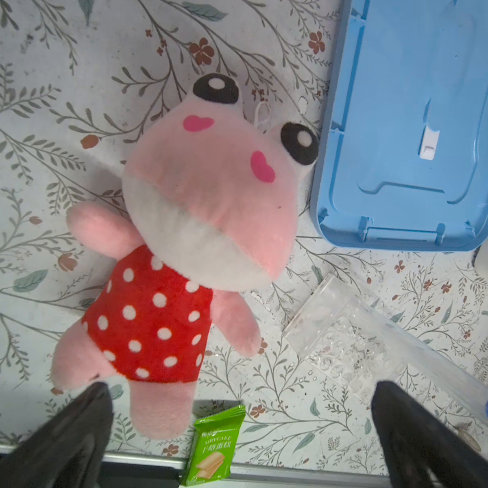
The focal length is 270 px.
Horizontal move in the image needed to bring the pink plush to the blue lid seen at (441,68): right.
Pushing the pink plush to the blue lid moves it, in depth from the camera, farther
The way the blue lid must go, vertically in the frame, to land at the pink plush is down.
